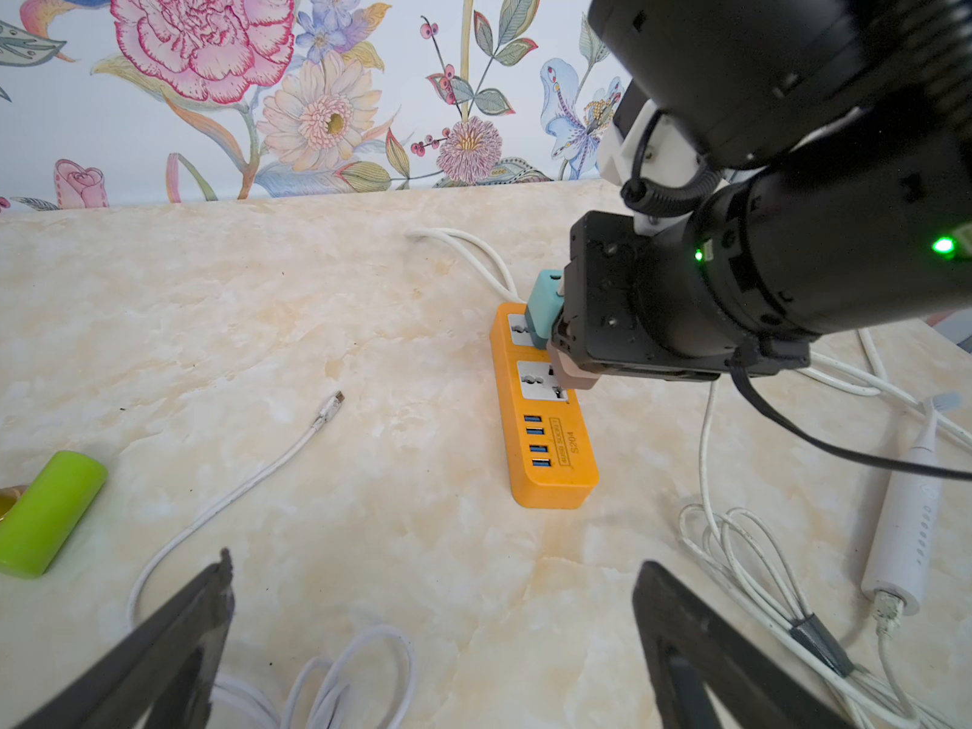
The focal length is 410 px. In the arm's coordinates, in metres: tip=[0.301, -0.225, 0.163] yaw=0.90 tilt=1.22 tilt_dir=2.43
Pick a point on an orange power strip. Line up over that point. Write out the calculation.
Orange power strip: pixel (548, 444)
Going straight down, the gripper lands at: (401, 682)
Gap right in the image ≈ 0.086 m
Gap up in the image ≈ 0.113 m
Image right, in the arm's axes = (cos(yaw), sin(yaw)) = (cos(0.90), sin(0.90)) = (0.622, 0.783)
Image up, in the arm's axes = (-sin(yaw), cos(yaw)) = (-0.783, 0.622)
Move = gap right × image right + gap up × image up = 0.086 × (0.622, 0.783) + 0.113 × (-0.783, 0.622) = (-0.035, 0.138) m
Goal = tip + move = (0.301, -0.225) + (-0.035, 0.138) = (0.266, -0.087) m
Length of the move = √((-0.035)² + 0.138²) = 0.142 m
Lined up to begin with (within 0.02 m)? 0.142 ≥ 0.02, so no
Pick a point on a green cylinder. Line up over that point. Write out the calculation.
Green cylinder: pixel (22, 548)
Going straight down, the gripper lands at: (401, 682)
Gap right in the image ≈ -0.194 m
Gap up in the image ≈ 0.045 m
Image right, in the arm's axes = (cos(yaw), sin(yaw)) = (cos(0.90), sin(0.90)) = (0.622, 0.783)
Image up, in the arm's axes = (-sin(yaw), cos(yaw)) = (-0.783, 0.622)
Move = gap right × image right + gap up × image up = -0.194 × (0.622, 0.783) + 0.045 × (-0.783, 0.622) = (-0.156, -0.124) m
Goal = tip + move = (0.301, -0.225) + (-0.156, -0.124) = (0.145, -0.349) m
Length of the move = √((-0.156)² + (-0.124)²) = 0.199 m
Lined up to begin with (within 0.02 m)? 0.199 ≥ 0.02, so no
